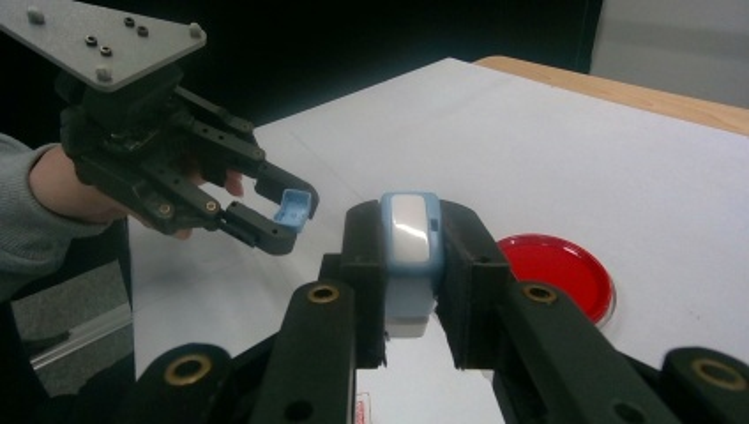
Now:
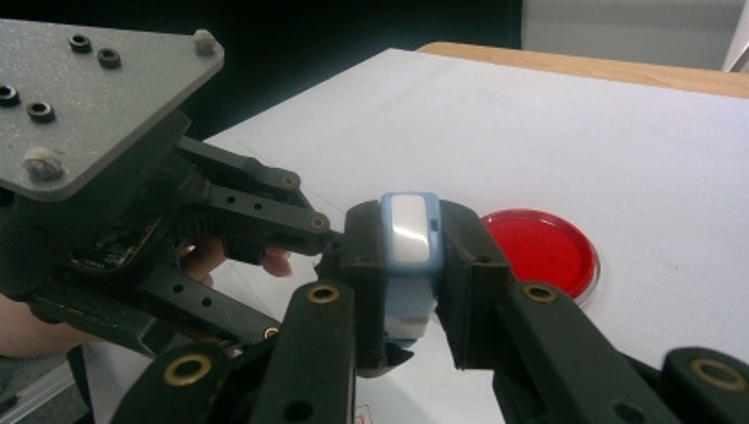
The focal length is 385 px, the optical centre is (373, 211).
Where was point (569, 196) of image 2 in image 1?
[600, 230]
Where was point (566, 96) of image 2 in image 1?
[618, 127]
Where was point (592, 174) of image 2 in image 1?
[629, 210]
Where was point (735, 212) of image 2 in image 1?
out of view
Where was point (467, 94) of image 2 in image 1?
[516, 113]
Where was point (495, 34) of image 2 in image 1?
[562, 52]
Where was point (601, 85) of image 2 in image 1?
[658, 121]
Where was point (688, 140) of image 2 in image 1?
[741, 190]
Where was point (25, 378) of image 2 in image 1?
[78, 319]
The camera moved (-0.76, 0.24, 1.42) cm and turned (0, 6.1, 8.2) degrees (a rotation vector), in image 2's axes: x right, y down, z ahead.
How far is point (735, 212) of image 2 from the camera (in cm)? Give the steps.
Match in image 1: out of view, so can't triangulate
Depth ≈ 23.1 cm
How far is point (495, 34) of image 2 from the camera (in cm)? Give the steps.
Match in image 1: (562, 52)
Lens distortion: small
With the camera's turn undone = (562, 52) rotated by (0, -6.1, -8.2) degrees = (491, 37)
Shift in x = 491 − 495 = -4 px, too small to triangulate
Depth ≈ 130.2 cm
